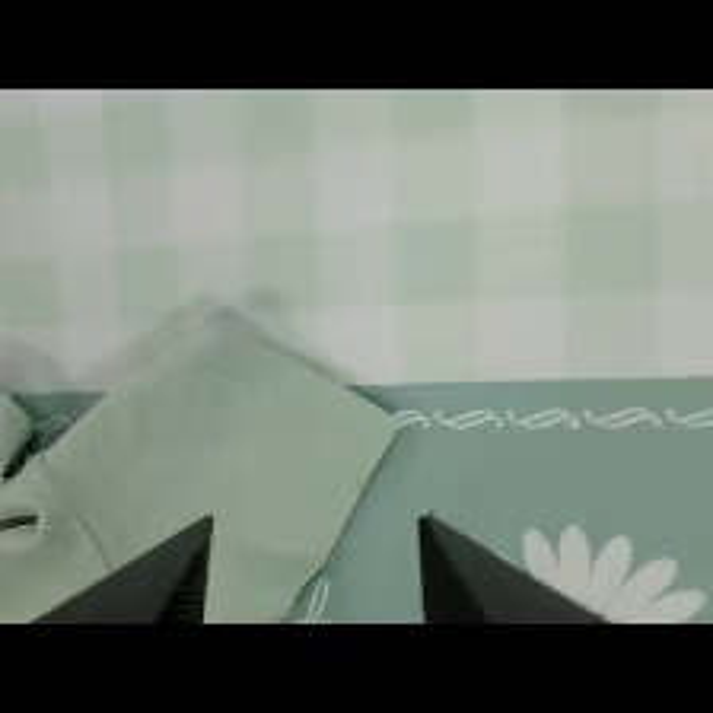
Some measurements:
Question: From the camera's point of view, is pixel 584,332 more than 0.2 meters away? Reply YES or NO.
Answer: YES.

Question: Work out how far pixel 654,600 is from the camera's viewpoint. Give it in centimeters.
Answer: 35.4 centimeters.

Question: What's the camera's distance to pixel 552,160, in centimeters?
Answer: 34.5 centimeters.

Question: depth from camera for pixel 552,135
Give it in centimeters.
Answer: 34.4 centimeters.

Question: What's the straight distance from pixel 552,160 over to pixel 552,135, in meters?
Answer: 0.012 meters.

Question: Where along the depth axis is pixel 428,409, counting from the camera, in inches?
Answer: 14.8 inches.

